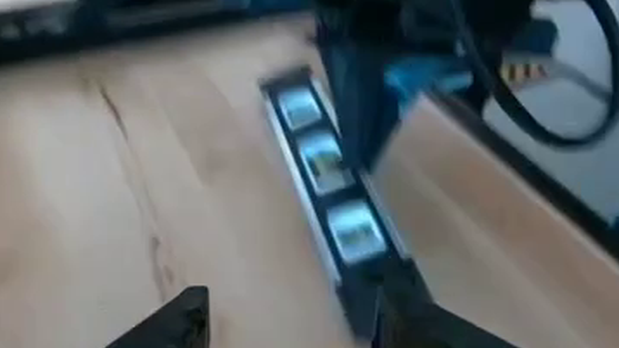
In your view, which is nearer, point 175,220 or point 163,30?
point 175,220

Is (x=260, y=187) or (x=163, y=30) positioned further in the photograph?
(x=163, y=30)

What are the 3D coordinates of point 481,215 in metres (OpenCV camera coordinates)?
(0.099, 0.025, 0.338)

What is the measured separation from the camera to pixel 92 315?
26.1cm

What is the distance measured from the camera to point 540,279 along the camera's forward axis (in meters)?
0.303

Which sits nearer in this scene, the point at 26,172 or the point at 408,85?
the point at 408,85

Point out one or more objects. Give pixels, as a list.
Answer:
- level (324, 201)

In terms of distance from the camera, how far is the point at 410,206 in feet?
1.112

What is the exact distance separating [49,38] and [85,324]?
0.901 ft

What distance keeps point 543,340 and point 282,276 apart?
12.9 cm

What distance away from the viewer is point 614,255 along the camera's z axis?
1.051 ft

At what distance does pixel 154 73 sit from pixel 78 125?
0.083m

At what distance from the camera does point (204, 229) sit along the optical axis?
1.025ft

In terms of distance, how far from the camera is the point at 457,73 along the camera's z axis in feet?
0.999

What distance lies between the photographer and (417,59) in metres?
0.299

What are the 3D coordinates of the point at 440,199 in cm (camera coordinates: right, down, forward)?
(7.7, 1.6, 34.5)

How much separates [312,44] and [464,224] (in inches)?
8.94

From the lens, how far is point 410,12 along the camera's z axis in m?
0.287
